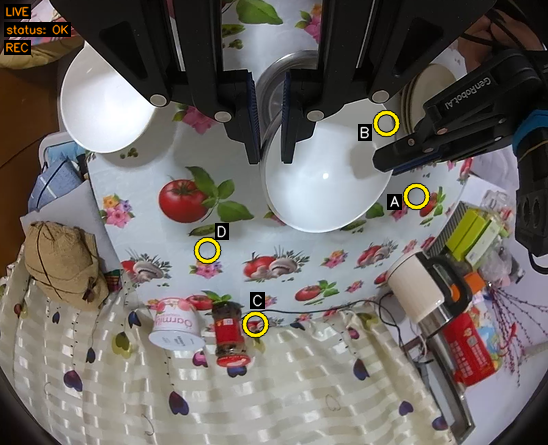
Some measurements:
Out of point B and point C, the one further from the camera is point C.
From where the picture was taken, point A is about 36.0 cm away.
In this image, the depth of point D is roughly 31.2 cm.
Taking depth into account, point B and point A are 30.6 cm apart.
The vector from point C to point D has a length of 31.0 cm.
